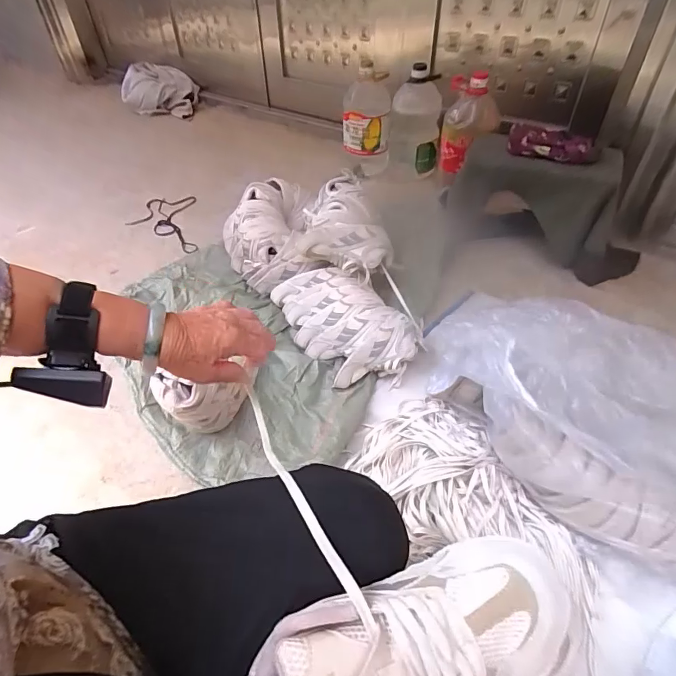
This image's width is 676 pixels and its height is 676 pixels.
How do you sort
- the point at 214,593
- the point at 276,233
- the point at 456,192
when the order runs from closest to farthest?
1. the point at 214,593
2. the point at 276,233
3. the point at 456,192

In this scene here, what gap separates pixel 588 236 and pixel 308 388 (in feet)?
2.62

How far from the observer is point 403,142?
1422 millimetres

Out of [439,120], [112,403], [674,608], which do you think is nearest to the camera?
[674,608]

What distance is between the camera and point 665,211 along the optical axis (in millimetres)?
1192

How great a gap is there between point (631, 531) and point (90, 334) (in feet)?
2.37

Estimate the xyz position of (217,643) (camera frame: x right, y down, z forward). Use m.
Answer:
(-0.086, 0.215, 0.307)

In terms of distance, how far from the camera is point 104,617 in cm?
28.4

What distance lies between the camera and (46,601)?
25.9 cm

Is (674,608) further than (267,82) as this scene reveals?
No

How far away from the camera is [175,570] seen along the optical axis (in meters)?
0.32

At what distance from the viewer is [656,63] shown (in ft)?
3.66

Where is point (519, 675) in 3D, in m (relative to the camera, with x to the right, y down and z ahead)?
(0.112, 0.210, 0.285)

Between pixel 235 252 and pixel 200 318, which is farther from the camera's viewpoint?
pixel 235 252

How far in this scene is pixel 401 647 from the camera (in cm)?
26.8

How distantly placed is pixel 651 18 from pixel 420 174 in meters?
0.67

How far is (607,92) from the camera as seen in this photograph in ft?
4.25

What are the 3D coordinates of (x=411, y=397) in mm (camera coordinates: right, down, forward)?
(149, 121, 903)

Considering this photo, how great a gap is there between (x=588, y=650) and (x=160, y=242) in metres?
1.43

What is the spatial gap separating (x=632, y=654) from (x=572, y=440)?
0.31 m

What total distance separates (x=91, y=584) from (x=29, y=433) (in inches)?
31.69

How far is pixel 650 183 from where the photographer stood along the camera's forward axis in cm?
120.5
